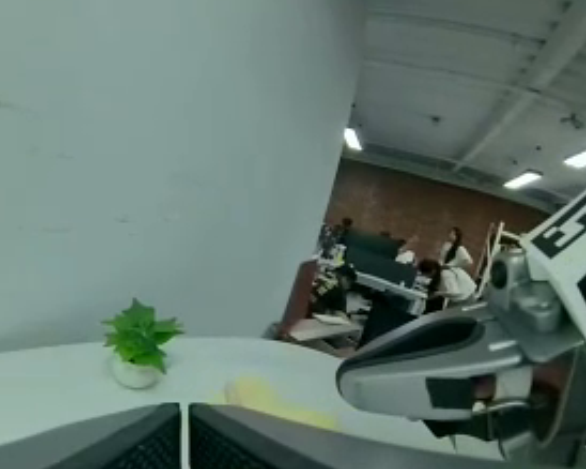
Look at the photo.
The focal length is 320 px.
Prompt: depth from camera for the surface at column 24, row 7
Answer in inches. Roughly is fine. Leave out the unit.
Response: 9

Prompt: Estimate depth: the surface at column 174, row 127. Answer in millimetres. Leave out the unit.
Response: 543

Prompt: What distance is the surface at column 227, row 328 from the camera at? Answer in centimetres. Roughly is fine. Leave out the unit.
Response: 106

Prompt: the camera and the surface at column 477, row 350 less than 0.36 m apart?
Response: yes

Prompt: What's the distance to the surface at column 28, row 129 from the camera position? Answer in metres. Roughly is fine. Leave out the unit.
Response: 0.28

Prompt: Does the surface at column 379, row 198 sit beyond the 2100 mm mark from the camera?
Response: yes

